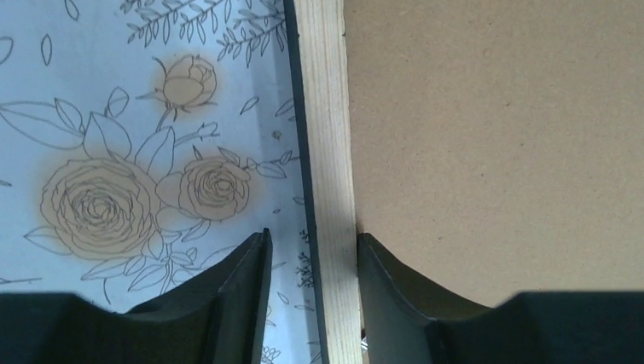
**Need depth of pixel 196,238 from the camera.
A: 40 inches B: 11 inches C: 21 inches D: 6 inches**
D

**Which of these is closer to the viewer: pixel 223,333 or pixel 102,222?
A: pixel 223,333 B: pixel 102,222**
A

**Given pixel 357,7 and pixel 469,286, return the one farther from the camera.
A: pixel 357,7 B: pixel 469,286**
B

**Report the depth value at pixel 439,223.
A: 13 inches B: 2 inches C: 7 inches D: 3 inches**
C

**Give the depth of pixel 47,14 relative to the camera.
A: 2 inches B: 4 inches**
B

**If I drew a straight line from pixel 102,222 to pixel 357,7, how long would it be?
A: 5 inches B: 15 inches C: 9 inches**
A

